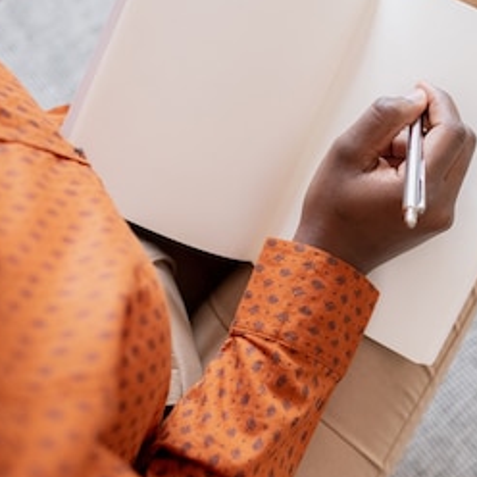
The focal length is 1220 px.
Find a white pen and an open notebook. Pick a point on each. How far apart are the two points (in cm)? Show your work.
White pen: at (414, 177), depth ≈ 92.9 cm
Open notebook: at (291, 85), depth ≈ 101.9 cm
Offset across the image ≈ 12.9 cm
Depth offset = 101.9 − 92.9 = 9.0 cm
Total distance = √(offset across the image² + depth offset²) = √(12.9² + 9.0²) = 15.7 cm
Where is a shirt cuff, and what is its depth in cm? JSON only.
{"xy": [308, 302], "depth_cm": 94.1}
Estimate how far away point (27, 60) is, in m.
1.518
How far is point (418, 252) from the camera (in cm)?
100.3
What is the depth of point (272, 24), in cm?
100.9
